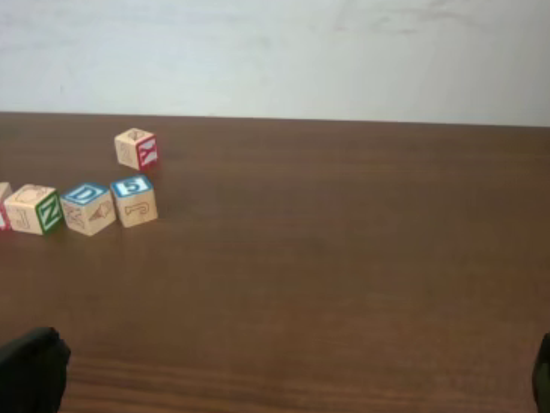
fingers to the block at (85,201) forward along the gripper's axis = 11 inches
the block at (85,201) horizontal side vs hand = Left
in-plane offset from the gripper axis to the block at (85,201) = Left 7 inches, down 5 inches
